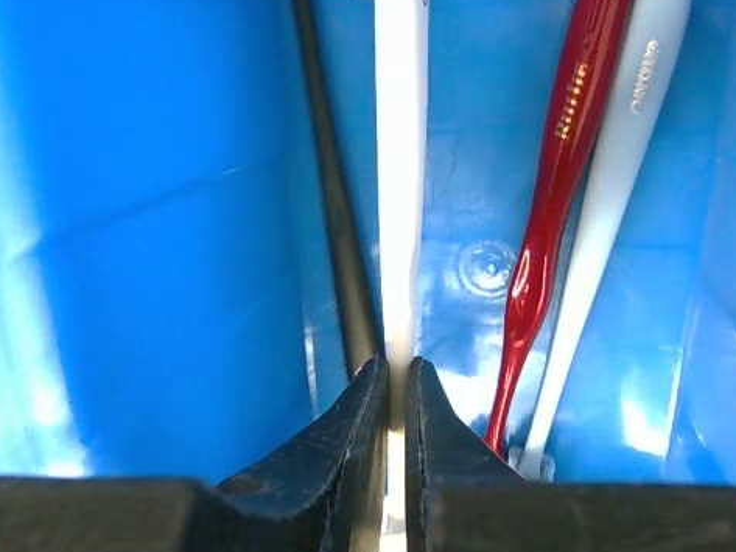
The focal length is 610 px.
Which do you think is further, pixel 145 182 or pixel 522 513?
pixel 145 182

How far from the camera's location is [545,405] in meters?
0.198

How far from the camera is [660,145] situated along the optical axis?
169mm

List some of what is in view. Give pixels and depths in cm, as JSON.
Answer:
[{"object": "blue bin", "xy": [114, 162], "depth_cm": 11.3}, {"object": "dark-handled toothbrush", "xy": [327, 162], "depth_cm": 18.8}, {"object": "pale blue toothbrush", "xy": [620, 162], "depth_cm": 16.6}, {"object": "red toothbrush", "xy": [557, 193], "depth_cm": 17.2}]

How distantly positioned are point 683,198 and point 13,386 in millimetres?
170

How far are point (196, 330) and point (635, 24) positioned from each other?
13.3 centimetres

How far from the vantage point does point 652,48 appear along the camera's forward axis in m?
0.154

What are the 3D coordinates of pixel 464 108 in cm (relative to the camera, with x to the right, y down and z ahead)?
(2.8, -4.9, 17.8)

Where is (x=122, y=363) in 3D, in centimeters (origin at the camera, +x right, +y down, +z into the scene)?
(-4.6, 1.7, 11.9)

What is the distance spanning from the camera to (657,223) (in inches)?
6.92

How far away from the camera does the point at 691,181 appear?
170 millimetres

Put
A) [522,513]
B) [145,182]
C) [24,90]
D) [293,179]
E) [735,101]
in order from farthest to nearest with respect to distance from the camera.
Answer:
[293,179], [735,101], [145,182], [24,90], [522,513]

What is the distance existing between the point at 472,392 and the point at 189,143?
0.406 ft

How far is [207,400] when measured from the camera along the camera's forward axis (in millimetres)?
149

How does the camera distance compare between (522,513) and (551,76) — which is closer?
(522,513)

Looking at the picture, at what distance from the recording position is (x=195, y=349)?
0.468 ft

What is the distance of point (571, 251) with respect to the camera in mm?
180

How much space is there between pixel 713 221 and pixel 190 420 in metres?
0.151
